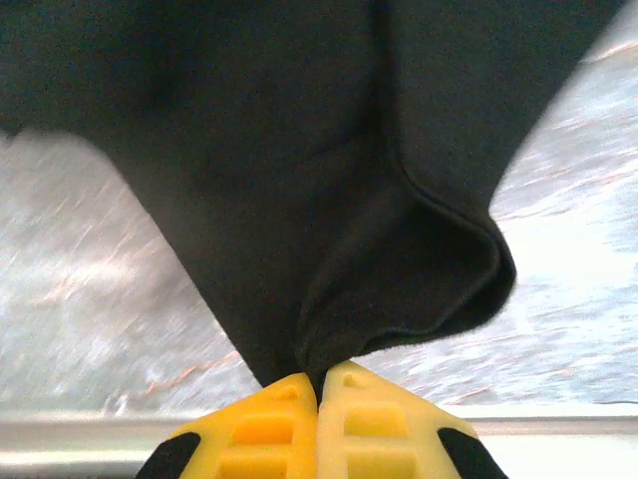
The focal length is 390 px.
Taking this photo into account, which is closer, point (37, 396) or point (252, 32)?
point (252, 32)

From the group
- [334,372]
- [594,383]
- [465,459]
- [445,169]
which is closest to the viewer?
[465,459]

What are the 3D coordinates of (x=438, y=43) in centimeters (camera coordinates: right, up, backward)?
(3.3, 5.2, -10.3)

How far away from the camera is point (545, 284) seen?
0.123m

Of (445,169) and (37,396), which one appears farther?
(37,396)

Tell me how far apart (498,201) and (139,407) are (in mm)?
146

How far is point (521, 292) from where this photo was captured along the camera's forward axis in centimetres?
12.4

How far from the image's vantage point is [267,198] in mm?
118

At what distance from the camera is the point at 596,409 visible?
0.447 feet

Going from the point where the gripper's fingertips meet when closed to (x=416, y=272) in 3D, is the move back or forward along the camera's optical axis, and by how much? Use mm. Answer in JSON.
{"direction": "forward", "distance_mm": 26}

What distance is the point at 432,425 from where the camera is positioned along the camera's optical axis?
6.5 centimetres

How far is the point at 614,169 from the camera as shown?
11.1 centimetres

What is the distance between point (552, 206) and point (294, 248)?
3.07 inches

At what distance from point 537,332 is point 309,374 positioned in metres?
0.086

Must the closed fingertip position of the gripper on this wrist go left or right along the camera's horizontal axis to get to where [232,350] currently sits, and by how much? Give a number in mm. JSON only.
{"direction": "left", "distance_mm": 30}

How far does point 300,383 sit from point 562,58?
0.347 feet

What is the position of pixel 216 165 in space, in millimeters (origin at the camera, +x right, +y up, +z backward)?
(-29, 22, -116)

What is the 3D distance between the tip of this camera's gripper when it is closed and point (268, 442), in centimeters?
2.3

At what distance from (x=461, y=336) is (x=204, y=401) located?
0.095 metres

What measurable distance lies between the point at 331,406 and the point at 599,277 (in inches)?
3.99

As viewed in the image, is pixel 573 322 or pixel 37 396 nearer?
pixel 573 322

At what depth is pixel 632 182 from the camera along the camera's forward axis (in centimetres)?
11.2

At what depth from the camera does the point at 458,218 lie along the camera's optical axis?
11.4 cm

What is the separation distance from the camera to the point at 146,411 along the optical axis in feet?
0.484

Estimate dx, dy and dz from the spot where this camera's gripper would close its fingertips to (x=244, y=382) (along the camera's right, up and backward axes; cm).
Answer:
(-2.6, -1.6, -4.7)

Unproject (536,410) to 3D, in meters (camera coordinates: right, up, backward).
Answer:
(0.079, -0.060, -0.138)

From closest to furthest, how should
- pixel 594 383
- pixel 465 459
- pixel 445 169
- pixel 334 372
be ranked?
pixel 465 459 < pixel 334 372 < pixel 445 169 < pixel 594 383
